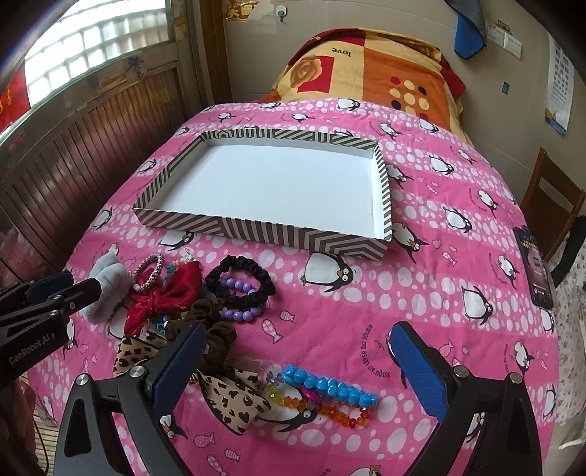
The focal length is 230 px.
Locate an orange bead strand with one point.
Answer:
(330, 408)

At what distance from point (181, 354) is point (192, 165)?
14.52 inches

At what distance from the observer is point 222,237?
0.258 metres

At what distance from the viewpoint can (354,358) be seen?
7.12 inches

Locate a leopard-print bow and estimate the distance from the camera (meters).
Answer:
[234,395], 0.137 meters

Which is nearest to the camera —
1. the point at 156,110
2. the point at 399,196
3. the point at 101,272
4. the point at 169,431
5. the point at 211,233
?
the point at 169,431

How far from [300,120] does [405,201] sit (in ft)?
0.939

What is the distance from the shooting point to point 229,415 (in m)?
0.129

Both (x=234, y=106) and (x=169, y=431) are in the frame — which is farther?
(x=234, y=106)

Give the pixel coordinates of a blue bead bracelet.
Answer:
[330, 385]

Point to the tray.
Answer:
[256,231]

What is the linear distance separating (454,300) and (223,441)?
0.272 meters

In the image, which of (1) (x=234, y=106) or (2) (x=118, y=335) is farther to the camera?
(1) (x=234, y=106)

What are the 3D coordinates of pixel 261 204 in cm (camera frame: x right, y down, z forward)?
(-4.4, -7.3, 28.8)

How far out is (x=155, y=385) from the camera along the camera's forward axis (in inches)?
2.33

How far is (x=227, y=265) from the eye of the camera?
223 mm

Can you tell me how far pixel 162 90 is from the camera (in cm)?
44.0

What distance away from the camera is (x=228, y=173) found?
33.1cm

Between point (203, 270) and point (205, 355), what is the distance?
105 mm

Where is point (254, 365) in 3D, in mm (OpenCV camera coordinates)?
(-35, 91, 177)

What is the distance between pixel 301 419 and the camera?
152mm

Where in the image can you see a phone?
[537,271]
